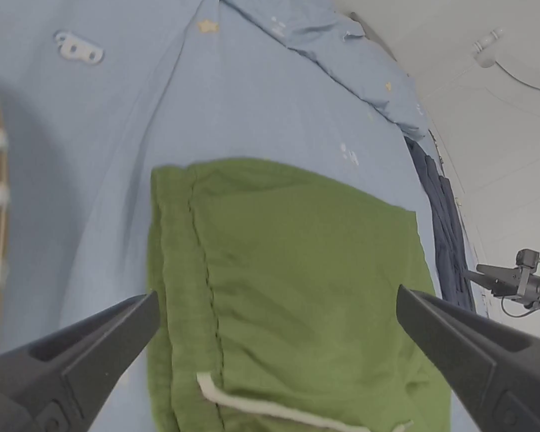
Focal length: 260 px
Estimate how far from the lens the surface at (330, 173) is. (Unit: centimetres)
It's about 35.5 centimetres away.

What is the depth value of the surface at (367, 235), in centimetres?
It's roughly 31.6 centimetres from the lens.

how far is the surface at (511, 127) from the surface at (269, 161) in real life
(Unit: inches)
Looks like 42.6 inches.

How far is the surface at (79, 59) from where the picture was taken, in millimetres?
I'd say 169 millimetres.

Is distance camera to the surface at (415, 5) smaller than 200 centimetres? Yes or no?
Yes.

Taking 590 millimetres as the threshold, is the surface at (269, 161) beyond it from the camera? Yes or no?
No.

